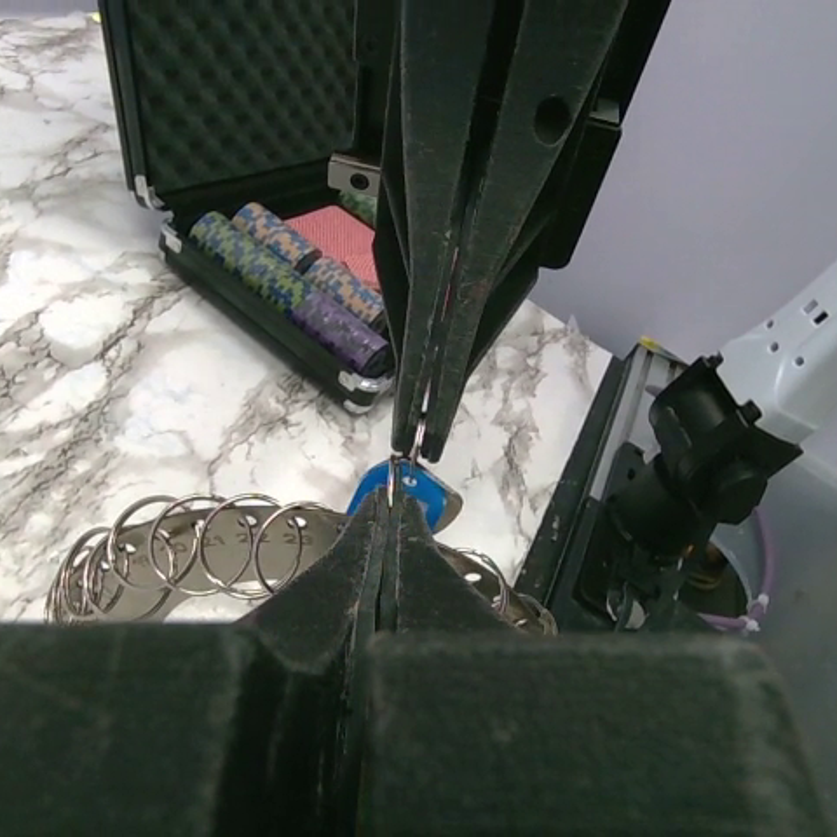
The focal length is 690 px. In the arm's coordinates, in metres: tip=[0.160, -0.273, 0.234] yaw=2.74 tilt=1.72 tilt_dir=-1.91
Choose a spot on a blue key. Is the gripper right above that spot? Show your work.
Blue key: pixel (438, 496)
Where the gripper would land: (200, 836)
Gap right in the picture ≈ 0.014 m
Gap up in the picture ≈ 0.016 m
Picture right, in the arm's axes = (cos(yaw), sin(yaw)) = (cos(2.74), sin(2.74)) = (-0.920, 0.391)
Picture up, in the arm's axes = (-sin(yaw), cos(yaw)) = (-0.391, -0.920)
Move = gap right * picture right + gap up * picture up = 0.014 * (-0.920, 0.391) + 0.016 * (-0.391, -0.920) = (-0.019, -0.009) m
Goal = tip + move = (0.160, -0.273) + (-0.019, -0.009) = (0.141, -0.282) m
Length of the move = sqrt((-0.019)^2 + (-0.009)^2) = 0.021 m
Lined up (within 0.02 m)? 0.021 >= 0.02, so no
